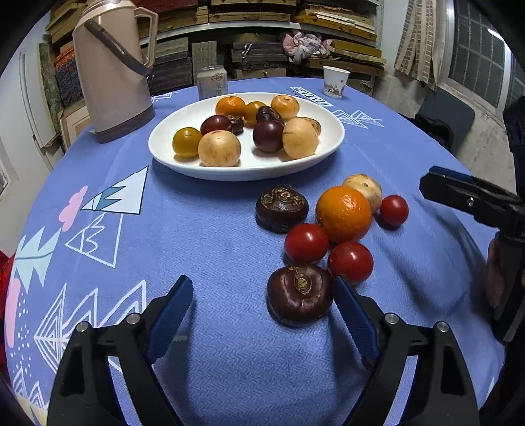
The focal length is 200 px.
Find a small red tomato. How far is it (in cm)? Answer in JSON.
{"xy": [307, 243], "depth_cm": 12.9}
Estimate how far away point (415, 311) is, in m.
0.114
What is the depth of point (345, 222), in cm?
13.2
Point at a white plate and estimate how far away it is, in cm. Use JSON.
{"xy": [248, 169], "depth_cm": 15.7}
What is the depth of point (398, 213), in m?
0.151
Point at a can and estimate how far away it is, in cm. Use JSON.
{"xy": [212, 79], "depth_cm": 31.5}
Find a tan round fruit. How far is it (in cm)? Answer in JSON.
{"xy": [361, 182], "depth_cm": 16.5}
